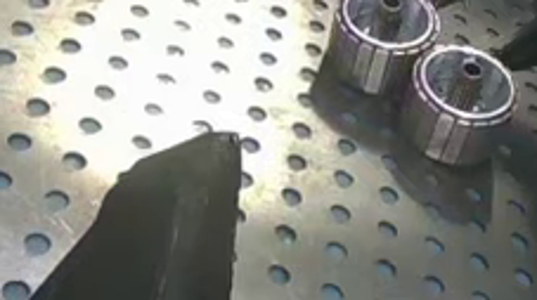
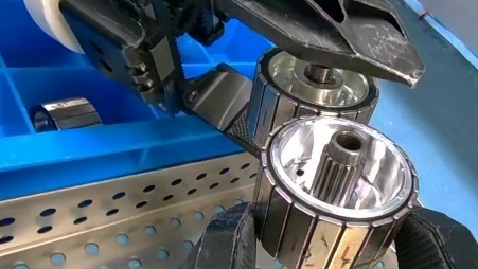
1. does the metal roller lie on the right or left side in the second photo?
right
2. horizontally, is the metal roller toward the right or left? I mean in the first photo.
right
